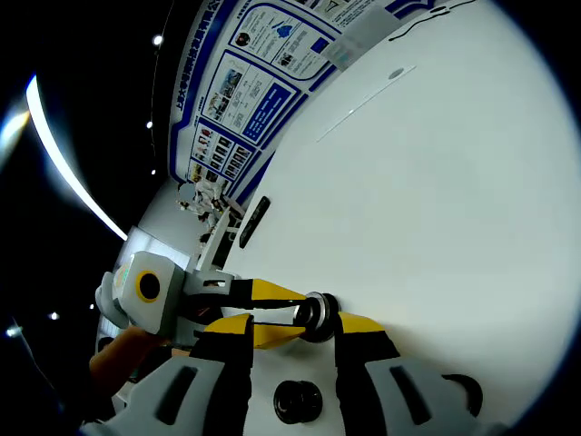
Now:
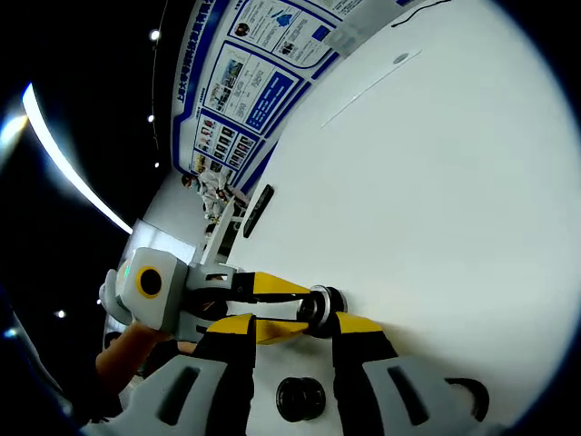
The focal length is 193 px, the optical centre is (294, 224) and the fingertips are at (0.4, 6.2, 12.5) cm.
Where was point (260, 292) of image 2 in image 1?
[257, 297]
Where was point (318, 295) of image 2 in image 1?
[314, 301]
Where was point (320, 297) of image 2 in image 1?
[316, 303]
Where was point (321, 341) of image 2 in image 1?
[317, 346]
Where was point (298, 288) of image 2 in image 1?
[294, 294]
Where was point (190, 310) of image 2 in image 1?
[186, 315]
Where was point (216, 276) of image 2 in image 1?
[213, 282]
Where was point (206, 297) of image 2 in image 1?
[202, 303]
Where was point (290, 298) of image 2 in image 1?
[287, 304]
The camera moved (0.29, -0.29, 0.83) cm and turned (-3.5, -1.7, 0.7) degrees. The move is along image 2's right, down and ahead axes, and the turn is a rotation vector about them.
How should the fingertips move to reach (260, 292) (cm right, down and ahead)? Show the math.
Match in image 1: (257, 297)
Lens distortion: small
With the camera's turn undone = (257, 297) rotated by (3.5, 1.7, -0.7) degrees = (264, 284)
Disparity in y = 284 − 292 = -8 px, too small to triangulate
Depth ≈ 14.7 cm
Right of the camera ≈ -2.8 cm
Down from the camera ≈ 5.4 cm
From the fingertips = (right, down, depth) − fingertips = (-2.8, 5.4, 14.7) − (0.4, 6.2, 12.5) = (-3.2, -0.8, 2.2) cm
If I closed now, would that point be between the fingertips? no
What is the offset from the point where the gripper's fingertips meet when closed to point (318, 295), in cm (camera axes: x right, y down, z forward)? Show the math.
Match in image 1: (314, 301)
Lens distortion: small
With the camera's turn undone = (314, 301) rotated by (3.5, 1.7, -0.7) degrees = (320, 288)
Disparity in y = 288 − 295 = -7 px, too small to triangulate
Depth ≈ 13.9 cm
Right of the camera ≈ 1.8 cm
Down from the camera ≈ 5.4 cm
From the fingertips = (right, down, depth) − fingertips = (1.8, 5.4, 13.9) − (0.4, 6.2, 12.5) = (1.4, -0.8, 1.4) cm
If I closed now, would that point be between the fingertips? maybe
